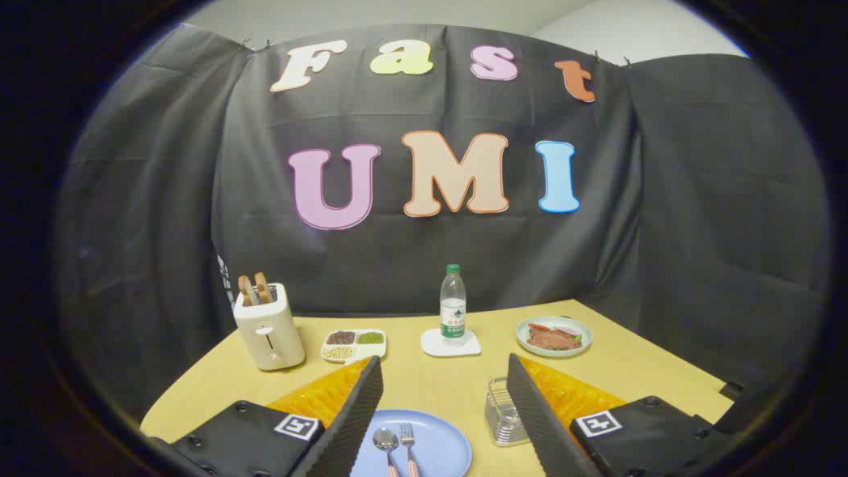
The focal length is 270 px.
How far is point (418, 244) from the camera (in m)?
0.82
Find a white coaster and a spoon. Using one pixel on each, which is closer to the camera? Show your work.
White coaster: at (439, 347), depth ≈ 61.0 cm
Spoon: at (385, 440), depth ≈ 30.1 cm
Compare the depths: 30.1 < 61.0
Closer to the camera: spoon
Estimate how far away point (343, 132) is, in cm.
71.6
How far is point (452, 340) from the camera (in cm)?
61.8
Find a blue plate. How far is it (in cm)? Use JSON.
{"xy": [442, 454], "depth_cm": 28.1}
